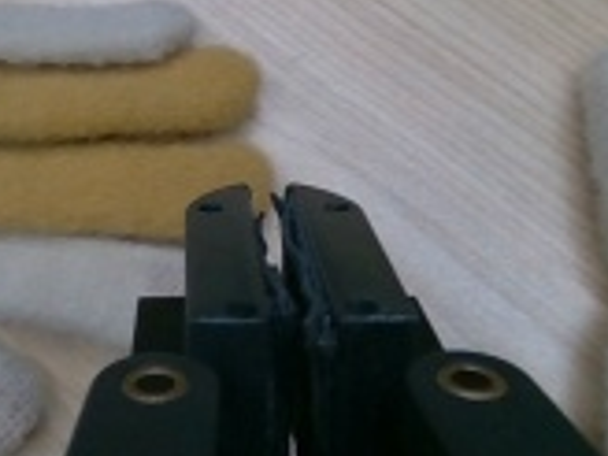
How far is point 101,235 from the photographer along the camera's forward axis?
6.36 inches

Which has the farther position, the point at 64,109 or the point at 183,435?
the point at 64,109

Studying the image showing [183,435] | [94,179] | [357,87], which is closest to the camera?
[183,435]

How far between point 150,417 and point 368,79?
0.435 ft

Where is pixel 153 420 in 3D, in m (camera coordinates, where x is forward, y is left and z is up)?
(0.066, 0.012, -0.016)

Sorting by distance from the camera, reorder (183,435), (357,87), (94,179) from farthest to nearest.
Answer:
(357,87) > (94,179) > (183,435)

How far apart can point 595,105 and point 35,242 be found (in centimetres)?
12.4

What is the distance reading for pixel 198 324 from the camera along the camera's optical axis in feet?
0.25

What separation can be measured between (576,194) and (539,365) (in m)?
0.04

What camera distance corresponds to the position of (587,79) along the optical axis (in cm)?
18.8

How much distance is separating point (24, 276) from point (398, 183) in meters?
0.08

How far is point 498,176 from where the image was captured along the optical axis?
0.18 meters

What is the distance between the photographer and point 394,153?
18.0 centimetres

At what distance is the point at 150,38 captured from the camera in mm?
168

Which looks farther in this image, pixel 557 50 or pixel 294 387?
pixel 557 50

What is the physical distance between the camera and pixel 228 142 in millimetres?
172

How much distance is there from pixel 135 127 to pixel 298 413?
0.10 metres

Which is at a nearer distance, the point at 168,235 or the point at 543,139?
the point at 168,235

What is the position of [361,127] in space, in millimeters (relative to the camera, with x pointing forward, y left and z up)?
(182, -12, 22)

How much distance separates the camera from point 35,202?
154 mm

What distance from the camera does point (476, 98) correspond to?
18.7 cm

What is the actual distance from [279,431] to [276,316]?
1.1cm

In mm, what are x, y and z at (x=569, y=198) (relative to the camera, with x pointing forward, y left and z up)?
(182, -56, 7)
